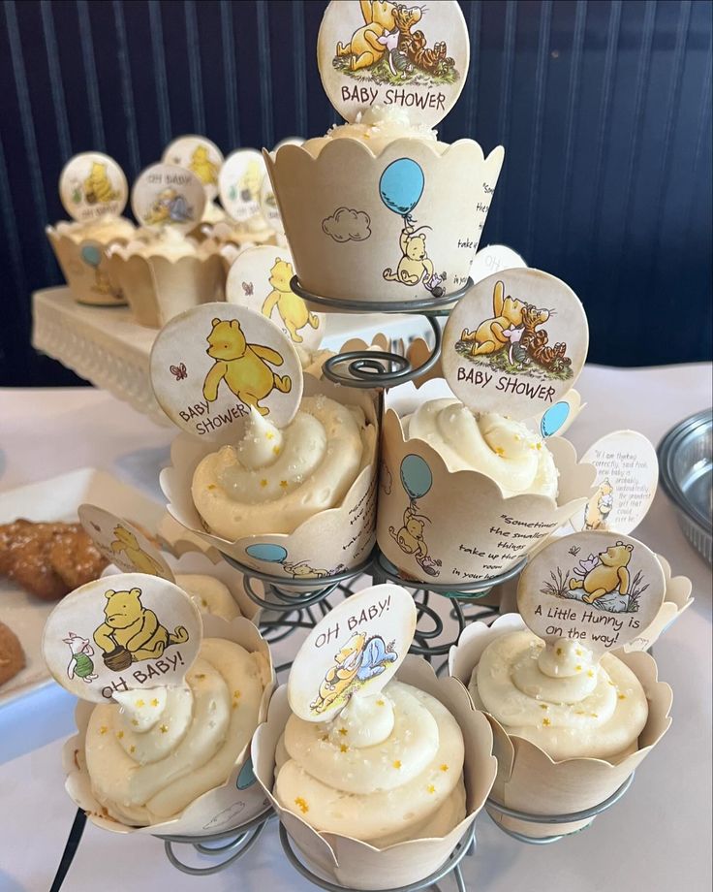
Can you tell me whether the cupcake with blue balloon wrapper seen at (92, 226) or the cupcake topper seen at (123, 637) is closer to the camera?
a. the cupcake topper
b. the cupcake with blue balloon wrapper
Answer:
a
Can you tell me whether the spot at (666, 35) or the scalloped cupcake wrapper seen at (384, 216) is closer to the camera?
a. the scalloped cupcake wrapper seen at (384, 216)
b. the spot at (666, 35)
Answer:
a
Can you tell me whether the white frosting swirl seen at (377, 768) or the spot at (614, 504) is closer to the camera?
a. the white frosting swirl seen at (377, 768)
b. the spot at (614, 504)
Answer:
a
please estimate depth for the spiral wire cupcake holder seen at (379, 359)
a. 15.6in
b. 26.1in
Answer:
a
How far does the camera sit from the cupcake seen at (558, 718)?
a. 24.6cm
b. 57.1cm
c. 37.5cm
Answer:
c
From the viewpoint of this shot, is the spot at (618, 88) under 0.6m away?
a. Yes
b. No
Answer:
b
